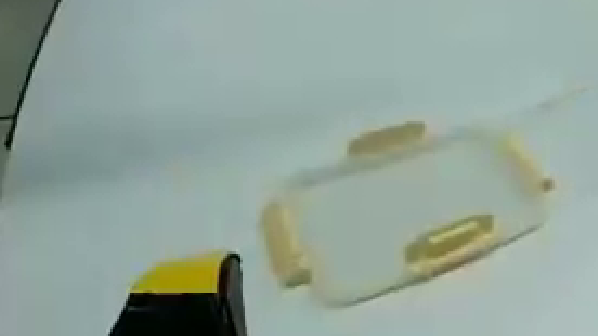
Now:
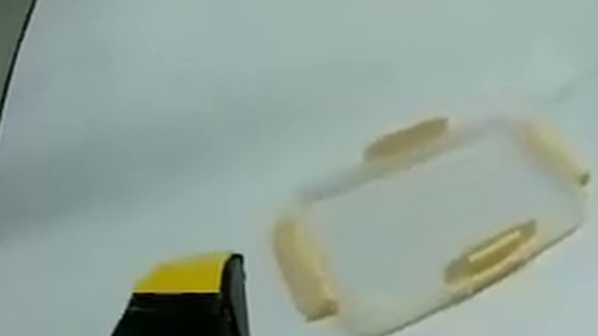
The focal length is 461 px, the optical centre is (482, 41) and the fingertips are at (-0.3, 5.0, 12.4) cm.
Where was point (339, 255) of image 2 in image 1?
[318, 235]
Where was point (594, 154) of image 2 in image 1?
[561, 165]
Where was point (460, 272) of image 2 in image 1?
[420, 253]
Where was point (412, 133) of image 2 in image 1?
[394, 133]
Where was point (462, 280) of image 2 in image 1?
[422, 261]
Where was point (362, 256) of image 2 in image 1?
[338, 237]
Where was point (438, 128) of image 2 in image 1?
[417, 132]
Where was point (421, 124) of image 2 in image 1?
[402, 125]
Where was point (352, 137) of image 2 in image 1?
[339, 133]
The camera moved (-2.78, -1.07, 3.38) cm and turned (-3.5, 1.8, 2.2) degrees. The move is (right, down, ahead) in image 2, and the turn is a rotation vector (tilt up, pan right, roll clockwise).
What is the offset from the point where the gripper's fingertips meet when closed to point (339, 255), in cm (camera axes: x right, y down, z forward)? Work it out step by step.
Match in image 1: (318, 235)
Lens distortion: large, but it mostly cancels out here
With the camera's turn undone = (318, 235) rotated by (3.5, -1.8, -2.2) degrees = (313, 211)
Disparity in y = 211 - 255 = -44 px
Pixels from centre = 211 - 41 = 170 px
Depth = (focal length · move down - pixels from centre · move ahead) / disparity = (461 · (-1.07) - 170 · 3.38) / (-44) = (-493.27 - 574.6) / (-44) = -1067.87 / (-44) = 24.3 cm
Right of the camera ≈ -8.4 cm
Down from the camera ≈ 12.7 cm
Offset = (right, down, depth) - fingertips = (-8.4, 12.7, 24.3) - (-0.3, 5.0, 12.4) = (-8.1, 7.7, 11.9) cm
Between the fingers? no
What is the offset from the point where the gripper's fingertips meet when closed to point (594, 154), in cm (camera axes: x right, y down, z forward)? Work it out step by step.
Match in image 1: (561, 165)
Lens distortion: small
With the camera's turn undone = (561, 165) rotated by (3.5, -1.8, -2.2) degrees = (549, 132)
Disparity in x = 549 - 594 = -45 px
Pixels from centre = 549 - 482 = 67 px
Depth = (focal length · move right - pixels from centre · move ahead) / disparity = (461 · (-2.78) - 67 · 3.38) / (-45) = (-1281.58 - 226.46) / (-45) = -1508.04 / (-45) = 33.5 cm
Right of the camera ≈ 8.6 cm
Down from the camera ≈ 8.6 cm
Offset = (right, down, depth) - fingertips = (8.6, 8.6, 33.5) - (-0.3, 5.0, 12.4) = (8.9, 3.6, 21.1) cm
Between the fingers? no
